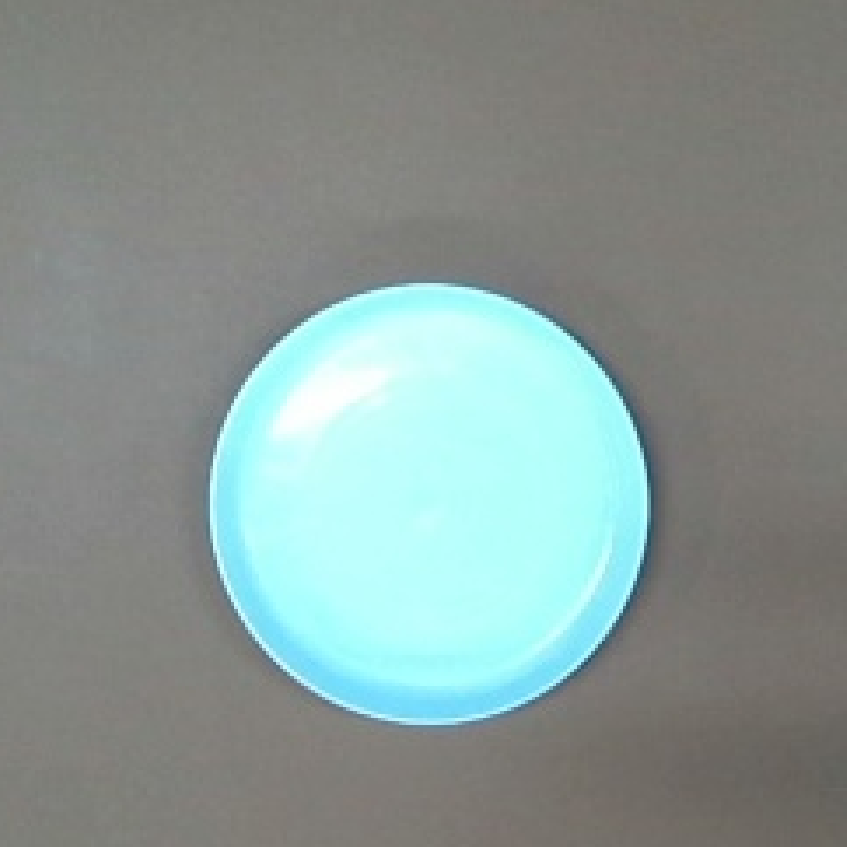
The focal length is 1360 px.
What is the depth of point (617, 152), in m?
0.576
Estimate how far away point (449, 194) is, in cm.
57.7
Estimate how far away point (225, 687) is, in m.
0.599
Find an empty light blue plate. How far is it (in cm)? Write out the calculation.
Pixel: (428, 509)
Edge pixels: (430, 285), (430, 726)
Span in the image = 726 − 285 = 441 px
Actual span ≈ 18.7 cm
Depth = focal length × actual span / span in the image = 1360 × 18.7 / 441 = 57.7 cm
